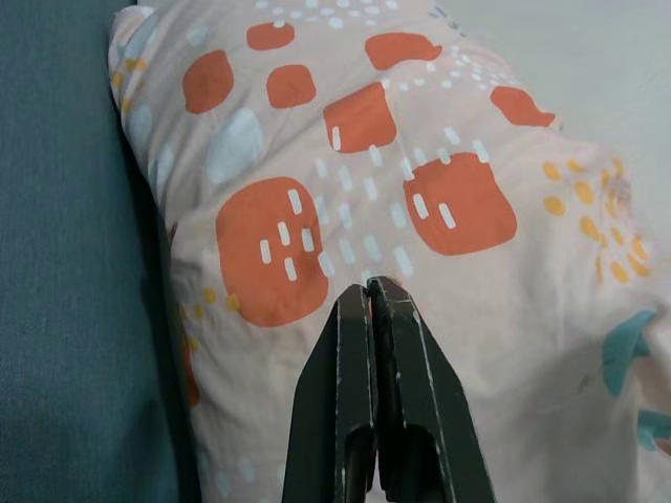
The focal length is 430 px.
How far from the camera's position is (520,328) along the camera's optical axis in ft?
0.775

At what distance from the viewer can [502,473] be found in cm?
24.5

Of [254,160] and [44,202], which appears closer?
[44,202]

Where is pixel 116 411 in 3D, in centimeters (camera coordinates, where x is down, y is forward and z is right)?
(9.3, 25.4, -13.3)

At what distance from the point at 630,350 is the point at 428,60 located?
0.243 m

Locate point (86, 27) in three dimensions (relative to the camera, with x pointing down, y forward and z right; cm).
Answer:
(-20.0, 38.1, -22.7)

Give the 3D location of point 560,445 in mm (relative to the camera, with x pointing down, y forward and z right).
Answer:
(114, 256, 129)

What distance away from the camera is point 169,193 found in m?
0.315

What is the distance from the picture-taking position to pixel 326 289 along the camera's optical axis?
0.247 m

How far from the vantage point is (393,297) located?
0.089 meters

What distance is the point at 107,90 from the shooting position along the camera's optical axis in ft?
1.285

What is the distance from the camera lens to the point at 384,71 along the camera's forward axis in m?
0.322

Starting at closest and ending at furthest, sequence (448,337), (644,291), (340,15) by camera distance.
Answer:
(448,337) < (644,291) < (340,15)

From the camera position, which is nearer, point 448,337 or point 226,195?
point 448,337

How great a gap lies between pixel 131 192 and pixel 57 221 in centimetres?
13.7

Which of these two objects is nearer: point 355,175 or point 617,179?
point 355,175

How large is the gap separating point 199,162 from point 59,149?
0.086 m

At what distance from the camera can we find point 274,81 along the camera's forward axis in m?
0.322

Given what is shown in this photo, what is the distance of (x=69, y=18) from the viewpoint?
350mm

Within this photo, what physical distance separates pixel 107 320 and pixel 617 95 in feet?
1.721

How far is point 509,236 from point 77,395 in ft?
0.827

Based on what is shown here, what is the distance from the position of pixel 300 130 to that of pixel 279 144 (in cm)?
1.7

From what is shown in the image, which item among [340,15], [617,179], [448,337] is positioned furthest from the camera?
[340,15]
